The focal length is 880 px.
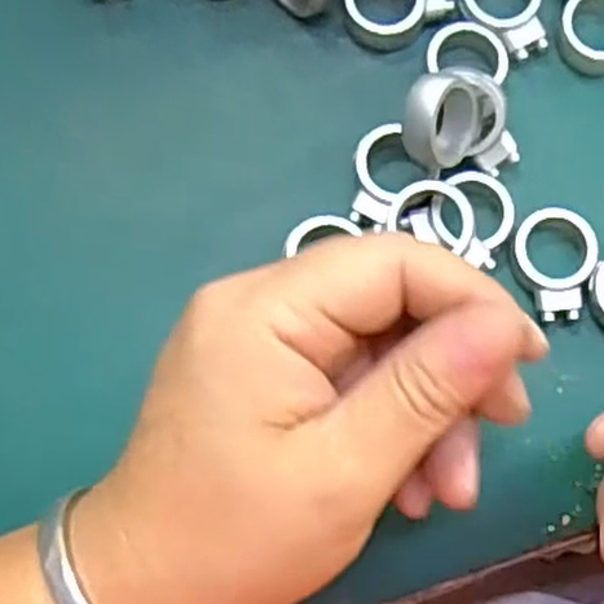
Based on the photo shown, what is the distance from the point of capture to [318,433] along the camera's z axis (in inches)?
7.27

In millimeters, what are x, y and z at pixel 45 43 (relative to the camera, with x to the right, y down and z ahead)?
(-78, -79, 299)

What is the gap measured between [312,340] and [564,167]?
13.4 cm

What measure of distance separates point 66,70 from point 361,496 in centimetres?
17.9

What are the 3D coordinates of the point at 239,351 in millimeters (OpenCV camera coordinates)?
(-12, 11, 185)

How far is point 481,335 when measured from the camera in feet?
0.612

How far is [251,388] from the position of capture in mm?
185

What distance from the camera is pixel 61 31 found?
11.79 inches

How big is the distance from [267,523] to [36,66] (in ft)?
0.595

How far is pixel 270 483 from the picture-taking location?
0.181 meters

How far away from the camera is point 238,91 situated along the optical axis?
0.290m

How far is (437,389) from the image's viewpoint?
0.189 meters

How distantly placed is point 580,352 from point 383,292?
0.104 metres

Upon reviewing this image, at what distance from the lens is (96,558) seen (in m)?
0.195

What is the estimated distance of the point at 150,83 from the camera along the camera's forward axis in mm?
293

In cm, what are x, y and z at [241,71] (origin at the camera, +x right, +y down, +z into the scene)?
(-1.8, -7.2, 29.2)
